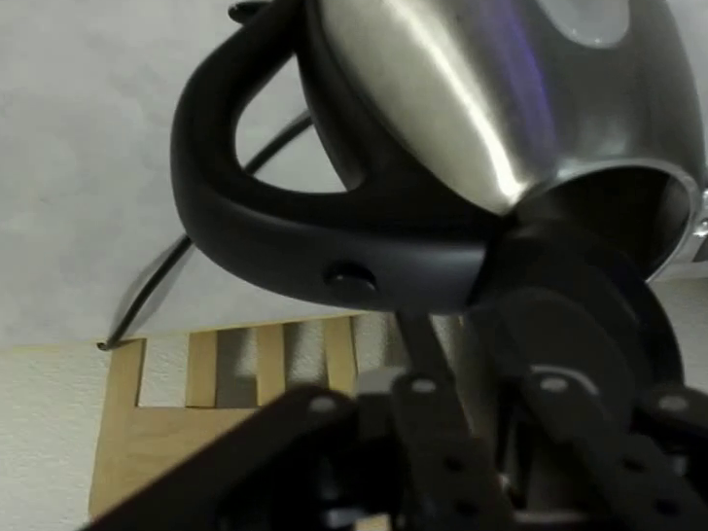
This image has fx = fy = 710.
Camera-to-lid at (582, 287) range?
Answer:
19.9 cm.
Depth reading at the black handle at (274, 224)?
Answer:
22.7 cm.
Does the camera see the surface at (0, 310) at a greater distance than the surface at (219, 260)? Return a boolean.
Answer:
True
